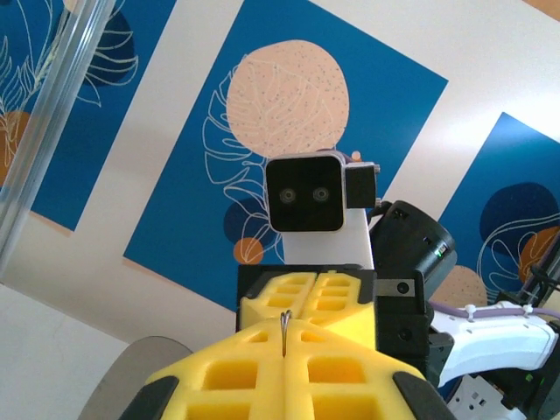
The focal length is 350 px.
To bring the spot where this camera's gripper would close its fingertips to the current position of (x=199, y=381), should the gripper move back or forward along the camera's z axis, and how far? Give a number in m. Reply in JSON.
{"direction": "back", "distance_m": 0.030}

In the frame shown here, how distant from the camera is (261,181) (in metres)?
0.689

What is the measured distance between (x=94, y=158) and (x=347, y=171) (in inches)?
25.76

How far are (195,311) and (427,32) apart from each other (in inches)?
28.50

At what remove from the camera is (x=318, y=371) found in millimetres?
71

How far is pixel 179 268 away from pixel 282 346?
682 millimetres

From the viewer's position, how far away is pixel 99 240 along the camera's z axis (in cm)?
70.8

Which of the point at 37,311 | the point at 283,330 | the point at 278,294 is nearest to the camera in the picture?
the point at 283,330

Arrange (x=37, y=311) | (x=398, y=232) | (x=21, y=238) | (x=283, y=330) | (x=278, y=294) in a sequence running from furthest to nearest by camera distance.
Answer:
1. (x=21, y=238)
2. (x=37, y=311)
3. (x=398, y=232)
4. (x=278, y=294)
5. (x=283, y=330)

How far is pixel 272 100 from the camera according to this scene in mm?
666

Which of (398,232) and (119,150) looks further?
(119,150)

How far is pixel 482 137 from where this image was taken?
2.215ft

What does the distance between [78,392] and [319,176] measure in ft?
1.857

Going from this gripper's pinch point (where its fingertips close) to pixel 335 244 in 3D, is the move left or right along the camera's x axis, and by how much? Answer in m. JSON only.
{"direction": "right", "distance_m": 0.028}

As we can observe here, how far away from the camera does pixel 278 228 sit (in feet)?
0.624

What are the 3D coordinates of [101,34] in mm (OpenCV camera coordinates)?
(-339, -332, 647)

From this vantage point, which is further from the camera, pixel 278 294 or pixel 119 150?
pixel 119 150

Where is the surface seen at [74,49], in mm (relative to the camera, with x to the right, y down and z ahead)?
(-378, -294, 626)

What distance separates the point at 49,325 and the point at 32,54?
1.550ft

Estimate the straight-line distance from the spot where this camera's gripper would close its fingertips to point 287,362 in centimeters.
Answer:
2.6

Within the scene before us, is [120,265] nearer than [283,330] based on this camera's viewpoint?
No

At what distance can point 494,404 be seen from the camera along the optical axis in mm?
402

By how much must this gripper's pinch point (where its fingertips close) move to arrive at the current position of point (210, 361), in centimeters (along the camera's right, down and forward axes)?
(-1.6, -0.4, -2.4)

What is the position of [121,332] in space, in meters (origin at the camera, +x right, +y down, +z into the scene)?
(-0.344, 0.267, 0.738)

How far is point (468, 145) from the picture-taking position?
678 millimetres

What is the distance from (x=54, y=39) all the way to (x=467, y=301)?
0.945 m

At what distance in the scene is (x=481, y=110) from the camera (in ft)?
2.191
